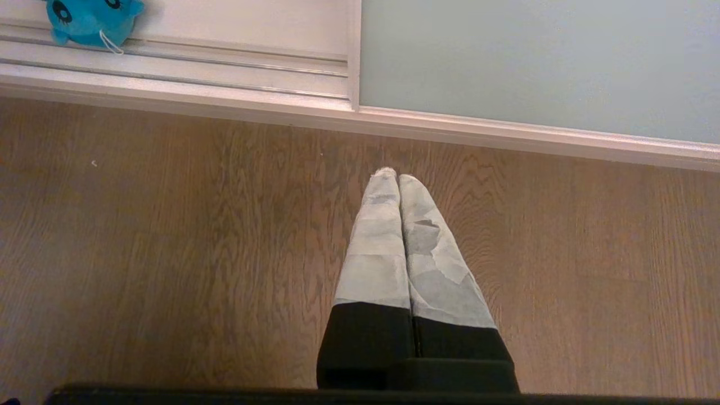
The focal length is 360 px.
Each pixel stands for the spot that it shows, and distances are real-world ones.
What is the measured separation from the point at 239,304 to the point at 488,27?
1.835 feet

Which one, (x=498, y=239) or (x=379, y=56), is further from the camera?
(x=498, y=239)

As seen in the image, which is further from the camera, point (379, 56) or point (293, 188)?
point (293, 188)

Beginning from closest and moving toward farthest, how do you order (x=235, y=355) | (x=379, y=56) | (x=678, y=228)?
(x=379, y=56) < (x=235, y=355) < (x=678, y=228)

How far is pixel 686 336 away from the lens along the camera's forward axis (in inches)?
26.48

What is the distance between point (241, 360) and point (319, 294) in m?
0.171

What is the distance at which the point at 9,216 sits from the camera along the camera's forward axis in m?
0.631

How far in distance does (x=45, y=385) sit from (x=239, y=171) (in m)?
0.463

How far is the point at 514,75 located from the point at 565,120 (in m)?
0.172

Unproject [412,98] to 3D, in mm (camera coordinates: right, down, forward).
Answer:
(76, -158, 549)

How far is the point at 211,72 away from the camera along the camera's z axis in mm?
621

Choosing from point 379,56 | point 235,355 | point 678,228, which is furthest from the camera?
point 678,228

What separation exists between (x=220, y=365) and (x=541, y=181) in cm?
66.9

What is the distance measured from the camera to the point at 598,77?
457 mm

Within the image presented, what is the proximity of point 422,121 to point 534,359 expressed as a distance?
46.9 cm

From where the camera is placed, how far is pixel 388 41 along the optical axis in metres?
0.420

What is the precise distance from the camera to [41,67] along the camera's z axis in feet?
2.008

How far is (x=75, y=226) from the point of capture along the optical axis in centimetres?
63.4

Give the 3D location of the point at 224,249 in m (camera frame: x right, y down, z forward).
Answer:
(-0.246, 0.083, 0.640)

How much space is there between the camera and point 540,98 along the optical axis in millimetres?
517

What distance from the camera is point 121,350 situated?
0.601m

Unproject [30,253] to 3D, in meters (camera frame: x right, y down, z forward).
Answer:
(-0.580, 0.090, 0.621)

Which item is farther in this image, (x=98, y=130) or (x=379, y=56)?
(x=98, y=130)
